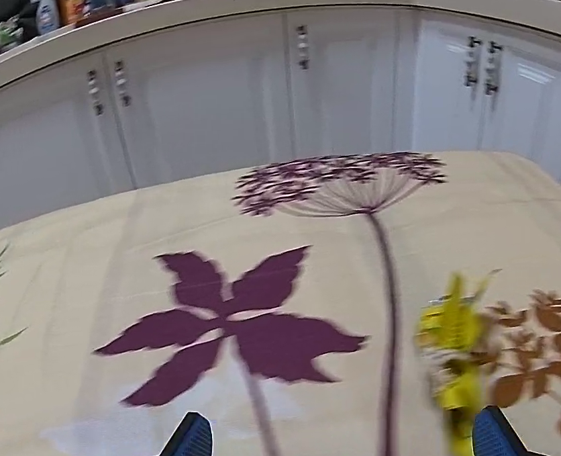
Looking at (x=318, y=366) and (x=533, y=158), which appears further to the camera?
(x=533, y=158)

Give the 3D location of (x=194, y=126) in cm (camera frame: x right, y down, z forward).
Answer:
(-22.2, -26.4, 102.6)

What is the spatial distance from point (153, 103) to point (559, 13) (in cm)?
87.9

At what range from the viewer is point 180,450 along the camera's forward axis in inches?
3.52

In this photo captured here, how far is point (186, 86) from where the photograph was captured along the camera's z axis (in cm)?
96.5

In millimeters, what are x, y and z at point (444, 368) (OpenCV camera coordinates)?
(61, 52, 139)

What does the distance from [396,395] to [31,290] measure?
0.824 feet

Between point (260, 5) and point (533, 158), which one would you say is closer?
point (533, 158)

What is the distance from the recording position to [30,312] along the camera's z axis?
9.24 inches

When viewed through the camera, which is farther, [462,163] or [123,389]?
[462,163]

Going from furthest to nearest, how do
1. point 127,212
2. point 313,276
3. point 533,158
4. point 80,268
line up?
point 533,158 > point 127,212 > point 80,268 > point 313,276

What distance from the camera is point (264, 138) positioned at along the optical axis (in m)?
1.09

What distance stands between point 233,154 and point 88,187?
1.318ft

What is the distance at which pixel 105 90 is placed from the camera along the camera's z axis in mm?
914

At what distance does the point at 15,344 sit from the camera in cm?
21.2

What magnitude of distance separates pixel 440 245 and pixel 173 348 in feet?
0.54

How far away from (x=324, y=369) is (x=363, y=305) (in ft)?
0.15

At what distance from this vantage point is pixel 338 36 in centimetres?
97.3

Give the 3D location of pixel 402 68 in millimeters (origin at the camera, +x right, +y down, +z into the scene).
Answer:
(316, -455, 1050)

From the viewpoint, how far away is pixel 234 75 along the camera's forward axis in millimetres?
978

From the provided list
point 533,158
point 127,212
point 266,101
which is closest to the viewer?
point 127,212

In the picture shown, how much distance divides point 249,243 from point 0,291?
7.97 inches

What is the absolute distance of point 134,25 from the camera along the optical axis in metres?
0.84
